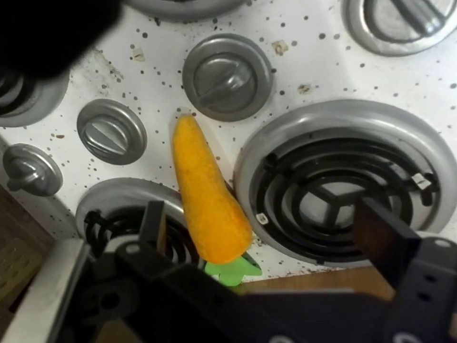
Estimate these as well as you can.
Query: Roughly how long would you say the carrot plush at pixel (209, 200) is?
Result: 3.8 inches
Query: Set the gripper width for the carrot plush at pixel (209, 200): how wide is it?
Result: 1.3 inches
